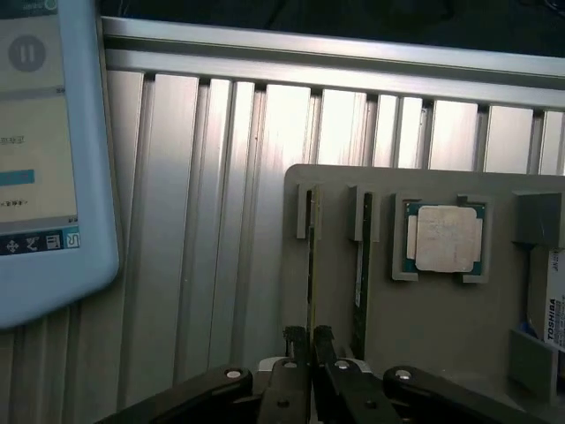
what depth is the square silver processor chip at
Measure in inches. Don't guess: give 'not visible' if it isn't shown.
Somewhere near 9.0 inches.
At which pixel can you see a pale-framed tablet, and how far away, in inches? Don't guess: give 'not visible' if it isn't shown.
(x=52, y=149), 8.5 inches
Where in the image do you see a ribbed aluminium table, and how far from the camera (in inches)? Don't guess: give 'not visible' if it isn't shown.
(x=203, y=230), 9.7 inches
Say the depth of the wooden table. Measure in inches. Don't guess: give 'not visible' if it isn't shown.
not visible
